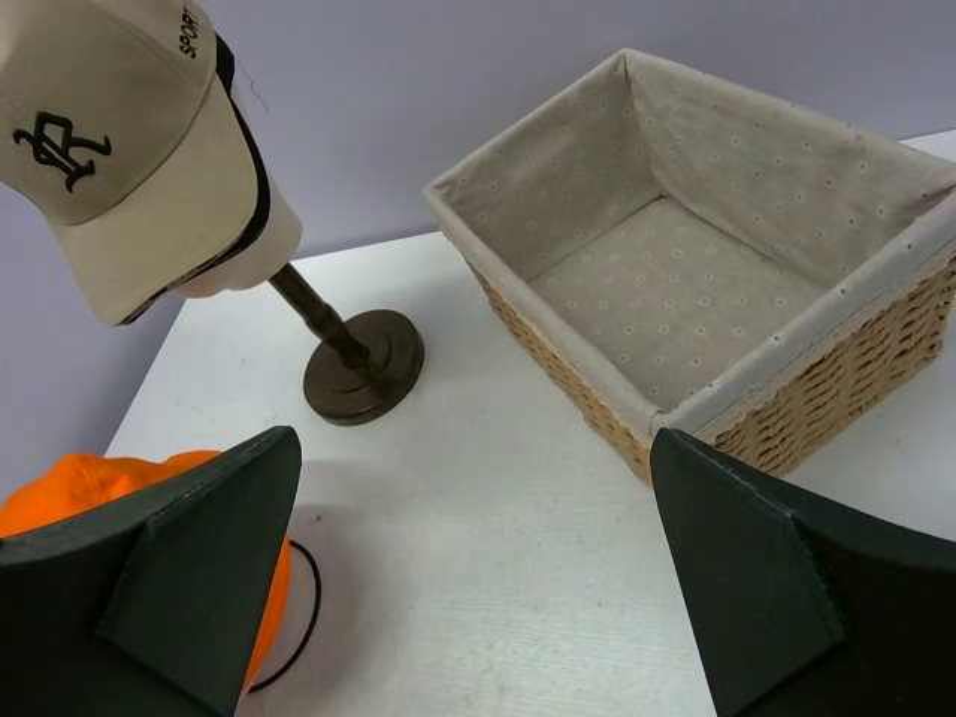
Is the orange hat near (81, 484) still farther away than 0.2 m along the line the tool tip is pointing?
no
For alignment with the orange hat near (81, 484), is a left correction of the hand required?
yes
